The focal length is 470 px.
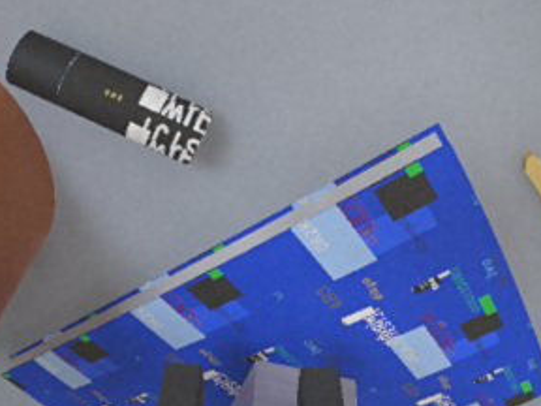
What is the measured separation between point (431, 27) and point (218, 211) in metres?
0.07

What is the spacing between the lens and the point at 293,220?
12.6 cm

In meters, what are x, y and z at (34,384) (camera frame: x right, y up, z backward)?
(-0.101, -0.078, -0.176)

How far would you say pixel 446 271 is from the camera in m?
0.13

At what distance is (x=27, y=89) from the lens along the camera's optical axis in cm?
9.9

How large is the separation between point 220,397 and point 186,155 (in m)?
0.10

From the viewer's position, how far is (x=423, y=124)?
11.5 cm

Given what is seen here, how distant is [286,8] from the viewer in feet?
0.33

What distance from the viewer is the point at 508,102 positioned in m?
0.11

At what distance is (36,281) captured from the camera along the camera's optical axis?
0.508 feet

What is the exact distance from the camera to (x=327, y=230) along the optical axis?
0.12 m

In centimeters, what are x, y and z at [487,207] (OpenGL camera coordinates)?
(6.3, -0.1, -12.8)
